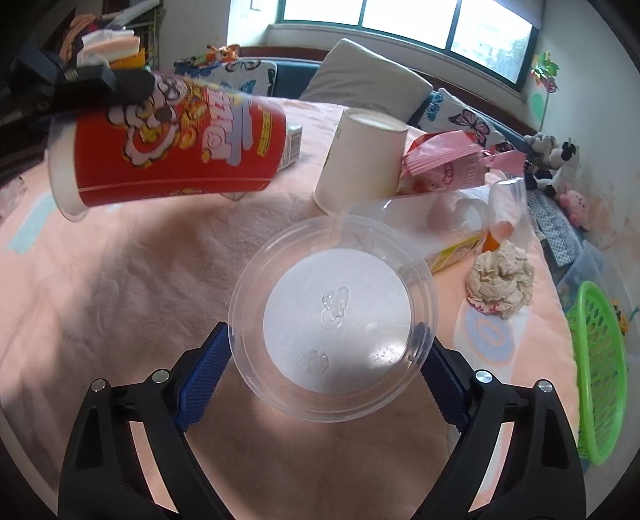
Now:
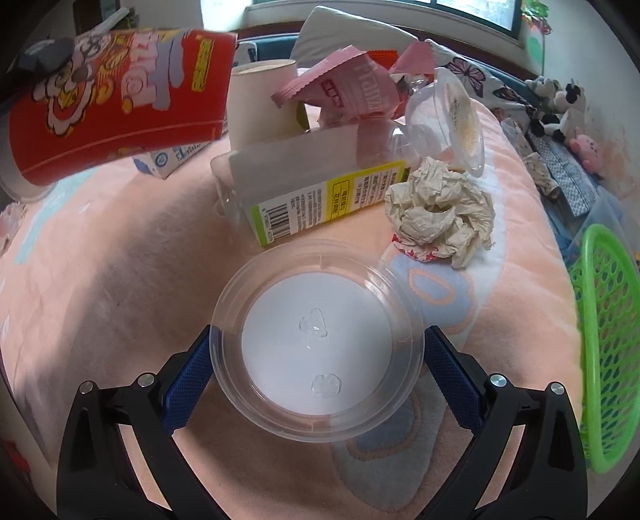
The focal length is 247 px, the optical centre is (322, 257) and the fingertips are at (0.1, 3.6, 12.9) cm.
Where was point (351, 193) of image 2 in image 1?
[447, 257]
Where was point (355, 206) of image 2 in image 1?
[442, 265]
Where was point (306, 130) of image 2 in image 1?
[397, 189]
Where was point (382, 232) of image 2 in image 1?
[459, 288]
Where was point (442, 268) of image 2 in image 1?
[495, 318]
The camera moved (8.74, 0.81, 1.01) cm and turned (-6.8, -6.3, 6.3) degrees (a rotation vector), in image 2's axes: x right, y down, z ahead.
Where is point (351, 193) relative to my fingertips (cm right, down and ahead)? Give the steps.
Same point in image 1: (447, 257)
Lens distortion: too large to triangulate
Depth by eye ~ 13.8 cm
Right of the camera = (x - centre x) * depth / focal length = (351 - 322) * 13.8 / 247 = 1.6 cm
Down from the camera = (y - centre y) * depth / focal length = (193 - 257) * 13.8 / 247 = -3.6 cm
Offset = (right, down, depth) - fingertips = (1.6, -3.6, 13.8) - (0.1, 3.6, 12.9) = (1.5, -7.2, 0.9) cm
Between the fingers? no
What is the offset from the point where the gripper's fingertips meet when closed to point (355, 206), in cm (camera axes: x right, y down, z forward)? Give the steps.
Same point in image 1: (442, 265)
Lens distortion: too large to triangulate
Depth by eye ~ 15.0 cm
Right of the camera = (x - centre x) * depth / focal length = (355 - 322) * 15.0 / 247 = 2.0 cm
Down from the camera = (y - centre y) * depth / focal length = (206 - 257) * 15.0 / 247 = -3.1 cm
Offset = (right, down, depth) - fingertips = (2.0, -3.1, 15.0) - (0.1, 3.6, 12.9) = (1.9, -6.7, 2.1) cm
Between the fingers? no
